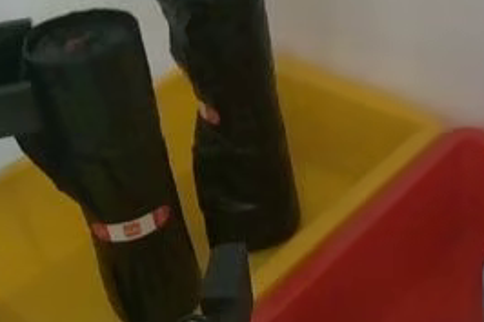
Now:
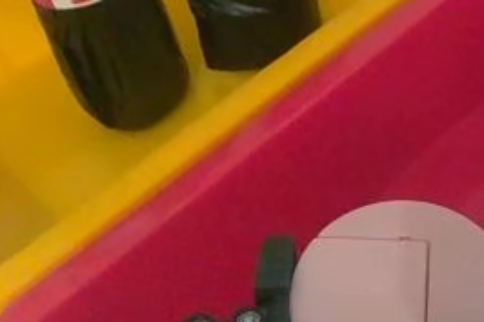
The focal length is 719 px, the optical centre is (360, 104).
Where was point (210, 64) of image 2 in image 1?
[213, 247]
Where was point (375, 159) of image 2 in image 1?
[353, 321]
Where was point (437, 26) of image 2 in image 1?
[394, 217]
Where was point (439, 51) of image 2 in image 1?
[396, 235]
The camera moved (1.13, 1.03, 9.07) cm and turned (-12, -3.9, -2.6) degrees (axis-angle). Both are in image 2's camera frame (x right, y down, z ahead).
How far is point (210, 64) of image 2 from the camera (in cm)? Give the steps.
In image 1: (213, 247)
Lens distortion: small
Corrected for the turn = (213, 247) rotated by (12, 3.9, 2.6) degrees = (263, 88)
Disparity in x = 263 − 210 = 53 px
Pixels from centre = 263 − 360 = -97 px
Depth = (focal length × move right − pixels from centre × move ahead) / disparity = (719 × 1.13 − (-97) × 9.07) / 53 = (812.47 − (-879.79)) / 53 = 1692.26 / 53 = 31.9 cm
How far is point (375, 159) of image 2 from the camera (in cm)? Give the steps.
In image 1: (353, 321)
Lens distortion: small
Corrected for the turn = (353, 321) rotated by (12, 3.9, 2.6) degrees = (395, 165)
Disparity in x = 395 − 375 = 20 px
Pixels from centre = 395 − 360 = 35 px
Depth = (focal length × move right − pixels from centre × move ahead) / disparity = (719 × 1.13 − 35 × 9.07) / 20 = (812.47 − 317.45) / 20 = 495.02 / 20 = 24.8 cm
